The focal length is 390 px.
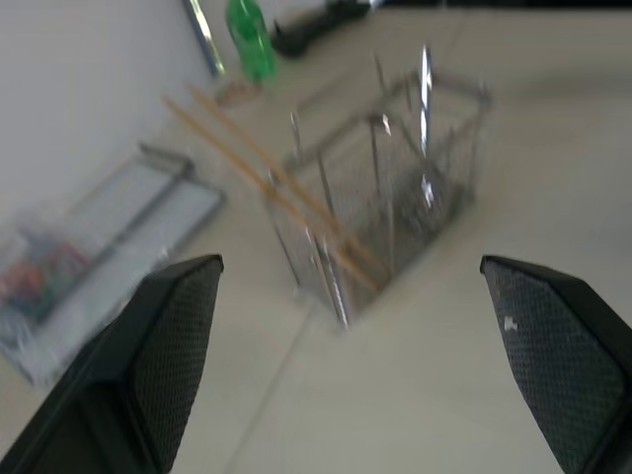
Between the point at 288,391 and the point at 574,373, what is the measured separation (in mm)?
302

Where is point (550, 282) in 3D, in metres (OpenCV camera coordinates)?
(0.046, 0.009, 0.077)

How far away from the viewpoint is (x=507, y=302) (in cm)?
9.2

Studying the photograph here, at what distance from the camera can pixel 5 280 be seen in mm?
466

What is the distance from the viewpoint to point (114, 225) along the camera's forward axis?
523 millimetres

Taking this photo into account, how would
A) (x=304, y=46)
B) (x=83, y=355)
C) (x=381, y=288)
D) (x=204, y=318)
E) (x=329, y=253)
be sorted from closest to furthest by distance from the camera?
(x=83, y=355) < (x=204, y=318) < (x=329, y=253) < (x=381, y=288) < (x=304, y=46)

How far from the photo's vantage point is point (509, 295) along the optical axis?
9.1cm

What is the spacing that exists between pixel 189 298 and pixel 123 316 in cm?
1.4

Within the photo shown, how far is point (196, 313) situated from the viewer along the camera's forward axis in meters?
0.083

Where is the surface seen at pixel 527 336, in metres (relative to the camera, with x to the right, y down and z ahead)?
(0.045, 0.021, 0.082)

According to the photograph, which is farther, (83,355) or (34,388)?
(34,388)

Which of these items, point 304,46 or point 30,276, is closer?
point 30,276

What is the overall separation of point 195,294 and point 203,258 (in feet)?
0.049

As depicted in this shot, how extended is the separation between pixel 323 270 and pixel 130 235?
12.12 inches

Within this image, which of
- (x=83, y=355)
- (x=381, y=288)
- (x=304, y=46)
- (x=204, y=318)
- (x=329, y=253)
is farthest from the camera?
(x=304, y=46)

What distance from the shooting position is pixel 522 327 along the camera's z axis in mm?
84

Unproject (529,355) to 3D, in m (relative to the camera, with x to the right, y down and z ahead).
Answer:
(0.045, 0.025, 0.082)

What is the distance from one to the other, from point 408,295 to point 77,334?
0.348 meters

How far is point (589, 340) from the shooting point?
0.064m

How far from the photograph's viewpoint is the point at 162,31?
81.6 centimetres

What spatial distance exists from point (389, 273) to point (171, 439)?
0.338 metres

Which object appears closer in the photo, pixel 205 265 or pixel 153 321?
pixel 153 321

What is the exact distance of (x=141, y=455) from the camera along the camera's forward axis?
6.3 cm
